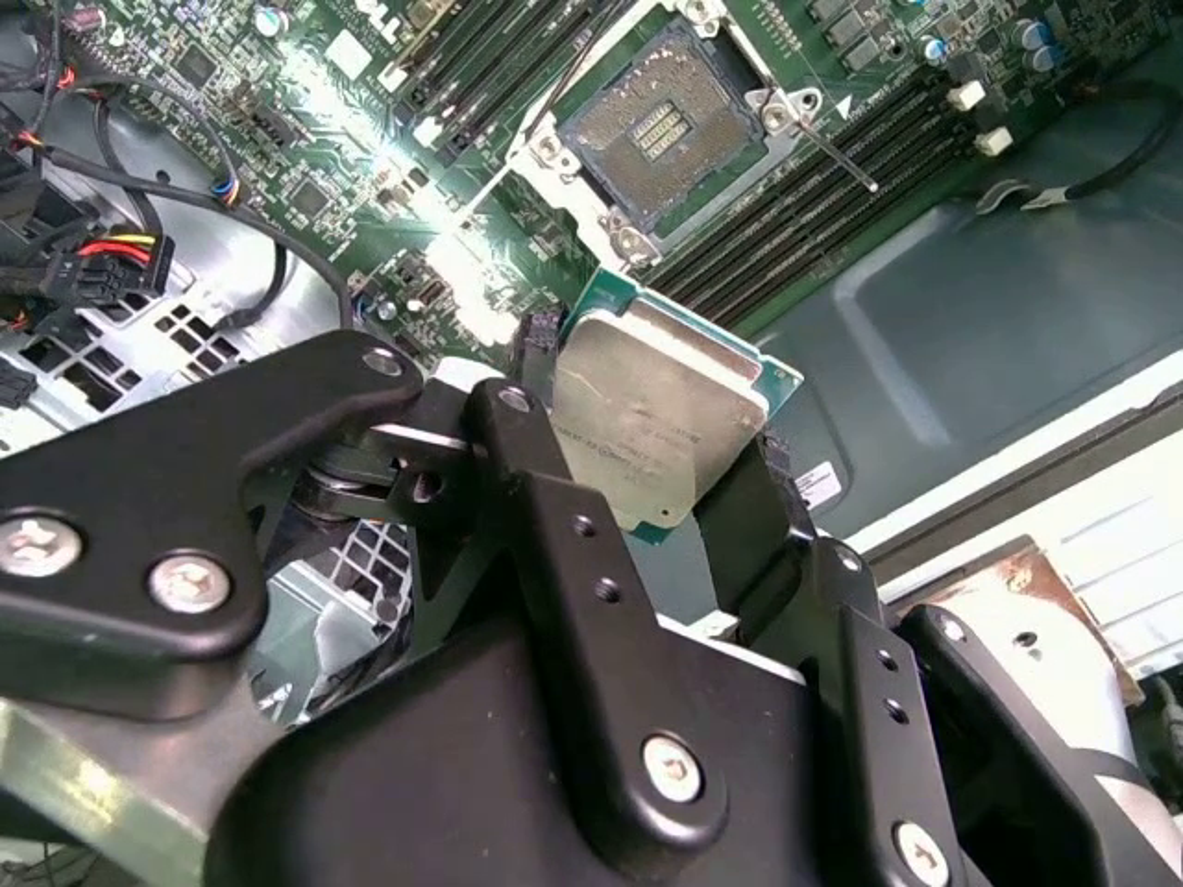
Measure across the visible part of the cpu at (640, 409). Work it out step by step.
Physical span ≈ 4.3 cm
Edges: (554, 360), (732, 462)
Span in the image = √((732 − 554)² + (462 − 360)²) = 205 px
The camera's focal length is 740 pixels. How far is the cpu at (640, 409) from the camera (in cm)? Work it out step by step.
Distance from the camera = focal length × physical span / span in the image = 740 × 4.3 / 205 = 15.5 cm
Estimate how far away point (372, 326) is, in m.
0.322
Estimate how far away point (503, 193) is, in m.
0.288
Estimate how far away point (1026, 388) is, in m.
0.196
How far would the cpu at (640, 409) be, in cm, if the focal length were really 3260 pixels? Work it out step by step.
Distance from the camera = focal length × physical span / span in the image = 3260 × 4.3 / 205 = 68.4 cm
